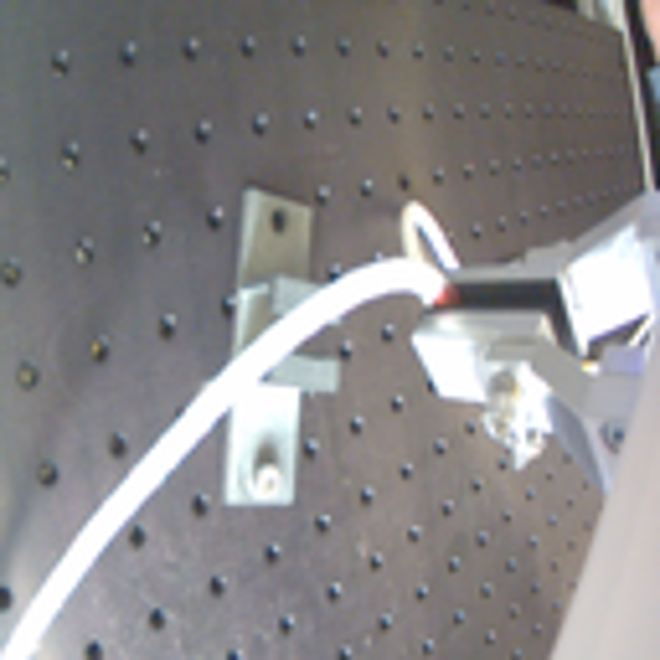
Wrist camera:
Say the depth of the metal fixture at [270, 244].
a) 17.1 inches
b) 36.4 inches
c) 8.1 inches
c) 8.1 inches
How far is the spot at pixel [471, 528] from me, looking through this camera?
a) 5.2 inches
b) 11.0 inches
b) 11.0 inches
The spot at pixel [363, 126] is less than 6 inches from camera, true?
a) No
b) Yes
a) No
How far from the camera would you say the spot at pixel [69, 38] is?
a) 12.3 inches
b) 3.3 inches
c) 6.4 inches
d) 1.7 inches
c) 6.4 inches
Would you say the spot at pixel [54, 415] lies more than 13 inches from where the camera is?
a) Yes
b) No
b) No
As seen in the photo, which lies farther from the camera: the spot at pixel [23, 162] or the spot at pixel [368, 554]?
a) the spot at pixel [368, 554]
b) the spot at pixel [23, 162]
a) the spot at pixel [368, 554]
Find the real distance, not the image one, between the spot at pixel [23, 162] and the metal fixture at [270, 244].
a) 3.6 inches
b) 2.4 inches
a) 3.6 inches
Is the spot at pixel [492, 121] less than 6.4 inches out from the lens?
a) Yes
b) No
b) No
